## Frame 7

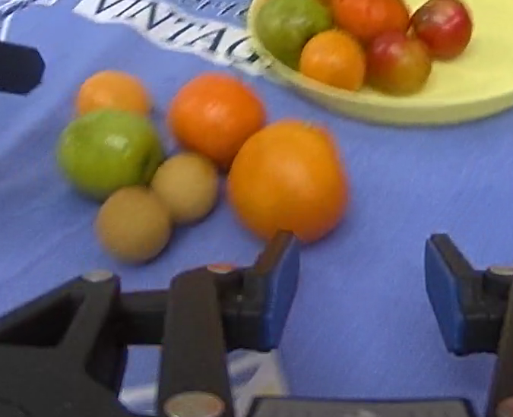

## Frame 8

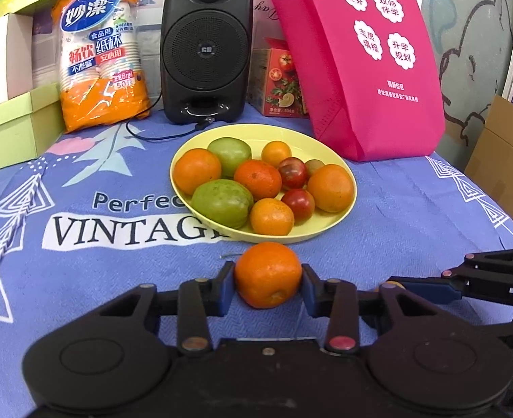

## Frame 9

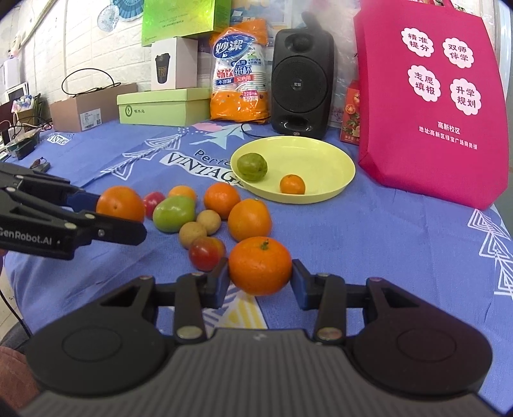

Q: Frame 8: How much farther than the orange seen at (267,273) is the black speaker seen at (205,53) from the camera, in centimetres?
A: About 15.9 cm
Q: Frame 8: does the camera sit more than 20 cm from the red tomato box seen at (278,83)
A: Yes
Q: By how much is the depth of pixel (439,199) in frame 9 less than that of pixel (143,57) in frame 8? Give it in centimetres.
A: 6.2 cm
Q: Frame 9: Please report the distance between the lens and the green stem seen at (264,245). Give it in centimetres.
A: About 12.7 cm
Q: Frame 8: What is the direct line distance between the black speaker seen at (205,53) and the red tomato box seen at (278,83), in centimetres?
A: About 12.4 cm
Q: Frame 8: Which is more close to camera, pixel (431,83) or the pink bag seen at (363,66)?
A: The pink bag seen at (363,66)
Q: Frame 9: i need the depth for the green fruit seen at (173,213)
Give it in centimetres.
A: About 22.5 cm
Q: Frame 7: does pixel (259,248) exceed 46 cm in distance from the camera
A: No
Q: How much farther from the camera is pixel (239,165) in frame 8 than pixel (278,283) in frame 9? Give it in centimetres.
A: 9.4 cm
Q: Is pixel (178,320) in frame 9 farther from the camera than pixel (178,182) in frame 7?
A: No
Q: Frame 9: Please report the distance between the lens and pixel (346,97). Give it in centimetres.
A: About 40.8 cm
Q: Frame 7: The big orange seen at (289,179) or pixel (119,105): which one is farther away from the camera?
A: Pixel (119,105)
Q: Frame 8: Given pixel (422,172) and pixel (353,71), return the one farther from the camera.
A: Pixel (422,172)
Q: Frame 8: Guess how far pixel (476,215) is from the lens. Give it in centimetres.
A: About 25.0 cm
